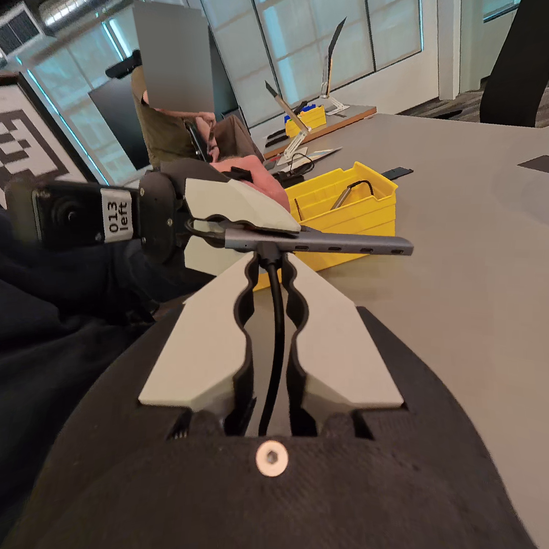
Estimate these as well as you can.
Prompt: Looking at this photo, is the slim grey hub @ 346,244 or pixel 452,156 farther from where the picture was taken? Use a full sentence.
Response: Comparing how far the slim grey hub @ 346,244 and pixel 452,156 are from the camera, the farther is pixel 452,156.

Prompt: Looking at this photo, is the yellow bin @ 376,218 or the grey table @ 480,289 farther from where the picture was taken? Use a full sentence.
Response: Comparing how far the yellow bin @ 376,218 and the grey table @ 480,289 are from the camera, the farther is the yellow bin.

Prompt: Looking at this photo, is pixel 199,388 or pixel 403,253 farther from where the picture was taken? Use a full sentence.
Response: Comparing how far pixel 199,388 and pixel 403,253 are from the camera, the farther is pixel 403,253.

Prompt: Looking at this photo, is pixel 276,113 or pixel 350,494 farther from where the picture was taken? Use a full sentence.
Response: Comparing how far pixel 276,113 and pixel 350,494 are from the camera, the farther is pixel 276,113.

Prompt: Looking at this photo, is pixel 124,252 or pixel 324,506 farther from where the picture was taken? Use a full sentence.
Response: Comparing how far pixel 124,252 and pixel 324,506 are from the camera, the farther is pixel 124,252.

